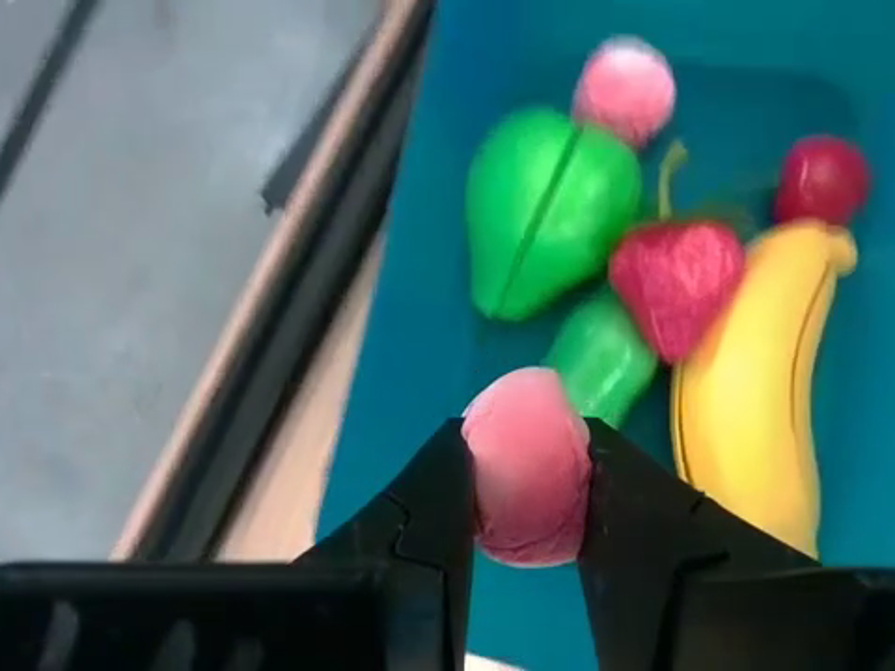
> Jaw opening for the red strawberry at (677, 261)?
To fit around the red strawberry at (677, 261), the fingers should spread 1.2 inches.
